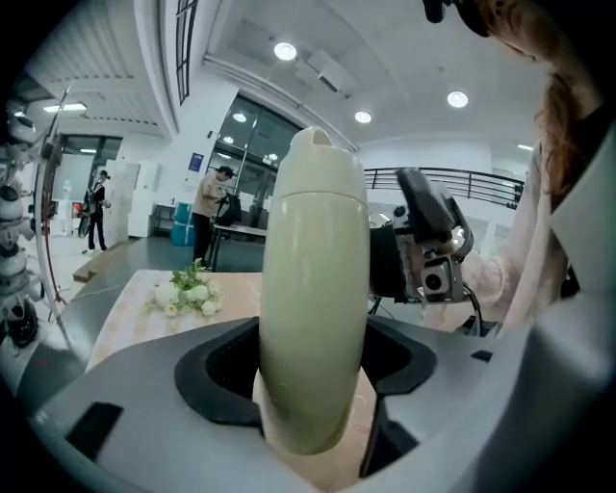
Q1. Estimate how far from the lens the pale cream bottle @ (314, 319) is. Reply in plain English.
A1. Estimated at 0.2 ft.

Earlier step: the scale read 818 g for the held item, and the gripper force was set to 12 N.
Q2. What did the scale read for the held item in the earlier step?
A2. The scale read 818 g.

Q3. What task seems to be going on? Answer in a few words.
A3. Gripping and moving a bottle

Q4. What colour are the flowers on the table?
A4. The flowers on the table are white.

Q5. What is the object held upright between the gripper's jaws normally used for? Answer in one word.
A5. Drinking

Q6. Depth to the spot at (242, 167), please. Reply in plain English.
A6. Roughly 12.6 ft from the viewpoint.

